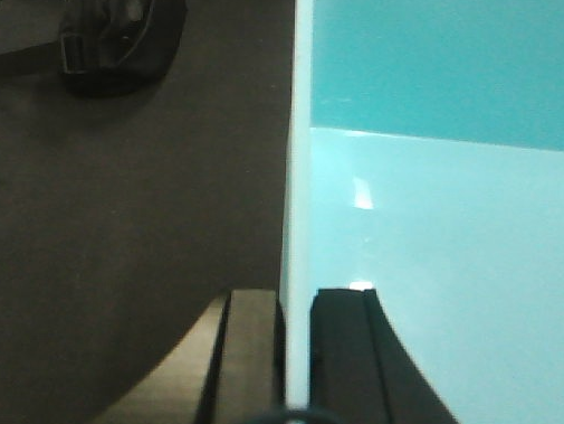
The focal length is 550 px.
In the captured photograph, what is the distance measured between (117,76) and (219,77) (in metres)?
0.185

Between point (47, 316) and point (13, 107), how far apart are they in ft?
1.054

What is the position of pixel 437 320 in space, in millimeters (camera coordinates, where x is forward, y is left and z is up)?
(217, -60, -41)

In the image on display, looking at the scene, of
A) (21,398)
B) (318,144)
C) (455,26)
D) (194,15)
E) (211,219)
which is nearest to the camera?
(455,26)

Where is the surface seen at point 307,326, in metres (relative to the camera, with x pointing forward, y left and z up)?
(0.094, -0.004, -0.019)

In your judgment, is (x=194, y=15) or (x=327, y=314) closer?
(x=327, y=314)

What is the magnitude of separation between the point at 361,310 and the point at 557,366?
6.04 inches

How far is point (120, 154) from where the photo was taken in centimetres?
67.8

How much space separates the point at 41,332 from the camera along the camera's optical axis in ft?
1.683

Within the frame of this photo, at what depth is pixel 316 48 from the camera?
0.734ft

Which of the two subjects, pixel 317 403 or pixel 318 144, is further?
pixel 318 144

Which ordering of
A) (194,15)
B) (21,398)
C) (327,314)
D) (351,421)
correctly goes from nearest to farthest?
(351,421) → (327,314) → (21,398) → (194,15)

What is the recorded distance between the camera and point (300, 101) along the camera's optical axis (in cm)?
13.5

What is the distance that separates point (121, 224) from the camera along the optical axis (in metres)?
0.606

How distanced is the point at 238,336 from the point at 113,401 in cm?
42.9

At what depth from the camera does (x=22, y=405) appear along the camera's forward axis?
1.537ft

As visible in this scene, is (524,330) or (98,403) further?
(98,403)

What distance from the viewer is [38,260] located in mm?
563

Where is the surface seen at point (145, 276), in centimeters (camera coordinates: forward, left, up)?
(56.6, 13.7, -6.5)

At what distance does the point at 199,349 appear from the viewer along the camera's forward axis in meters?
0.089

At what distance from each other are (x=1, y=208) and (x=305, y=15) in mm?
544

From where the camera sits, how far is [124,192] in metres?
0.637

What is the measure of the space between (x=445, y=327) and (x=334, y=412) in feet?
0.501
